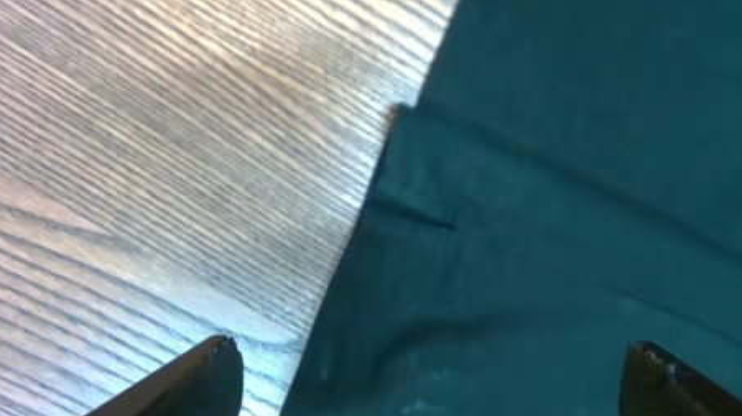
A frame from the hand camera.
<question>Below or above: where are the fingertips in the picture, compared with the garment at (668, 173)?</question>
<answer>below</answer>
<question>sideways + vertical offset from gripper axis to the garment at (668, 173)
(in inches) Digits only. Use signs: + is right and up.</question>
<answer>+4.5, -1.6</answer>
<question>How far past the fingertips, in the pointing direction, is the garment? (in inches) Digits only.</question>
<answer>6.4</answer>
